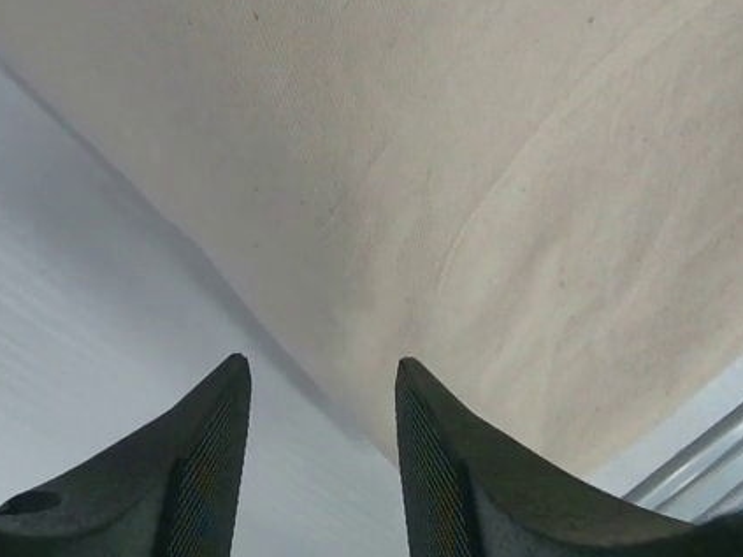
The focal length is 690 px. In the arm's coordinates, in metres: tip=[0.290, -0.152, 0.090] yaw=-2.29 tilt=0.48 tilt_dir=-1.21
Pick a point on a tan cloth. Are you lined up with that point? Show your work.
Tan cloth: at (519, 122)
Where the gripper would land: (266, 244)
Error right in the picture ≈ 0.083 m
Error up in the picture ≈ 0.034 m
Picture right, in the arm's axes = (cos(yaw), sin(yaw)) = (cos(-2.29), sin(-2.29)) = (-0.659, -0.752)
Picture up, in the arm's axes = (-sin(yaw), cos(yaw)) = (0.752, -0.659)
Move = error right × picture right + error up × picture up = 0.083 × (-0.659, -0.752) + 0.034 × (0.752, -0.659) = (-0.029, -0.085) m
New position = tip + move = (0.290, -0.152) + (-0.029, -0.085) = (0.261, -0.237) m
Distance to move = √((-0.029)² + (-0.085)²) = 0.090 m
Lined up (within 0.02 m)? 0.090 ≥ 0.02, so no
